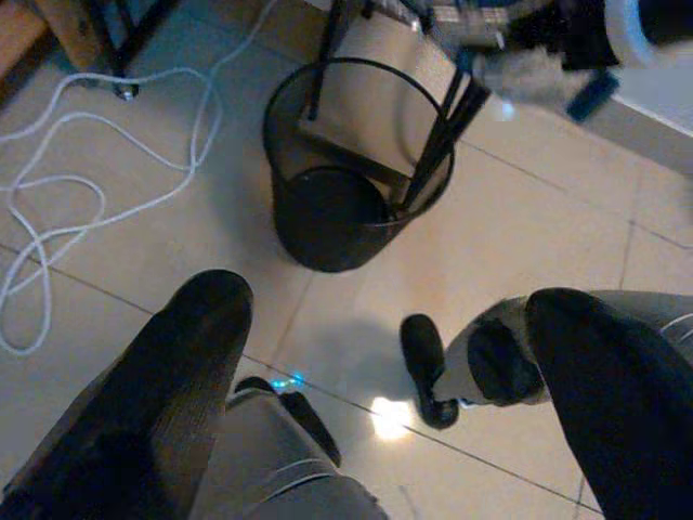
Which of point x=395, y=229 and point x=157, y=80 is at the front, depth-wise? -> point x=395, y=229
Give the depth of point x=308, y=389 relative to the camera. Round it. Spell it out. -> seventy centimetres
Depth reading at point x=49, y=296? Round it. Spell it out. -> sixty-eight centimetres
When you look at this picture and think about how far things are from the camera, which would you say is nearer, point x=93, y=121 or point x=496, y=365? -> point x=496, y=365
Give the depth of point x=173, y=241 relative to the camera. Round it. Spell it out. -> seventy-three centimetres
